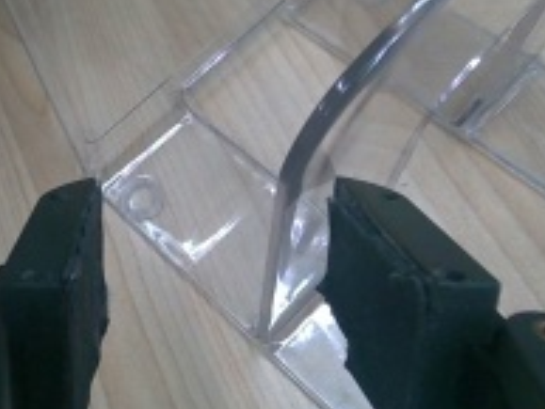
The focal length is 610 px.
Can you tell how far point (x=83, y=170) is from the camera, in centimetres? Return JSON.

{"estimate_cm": 21.1}

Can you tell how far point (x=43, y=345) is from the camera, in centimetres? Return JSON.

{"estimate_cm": 7.2}

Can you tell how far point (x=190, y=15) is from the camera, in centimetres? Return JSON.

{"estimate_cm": 24.2}

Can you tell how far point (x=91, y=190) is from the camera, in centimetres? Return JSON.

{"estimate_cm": 9.9}

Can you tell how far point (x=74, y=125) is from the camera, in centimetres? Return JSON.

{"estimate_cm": 21.9}

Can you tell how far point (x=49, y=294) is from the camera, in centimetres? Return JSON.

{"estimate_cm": 7.1}

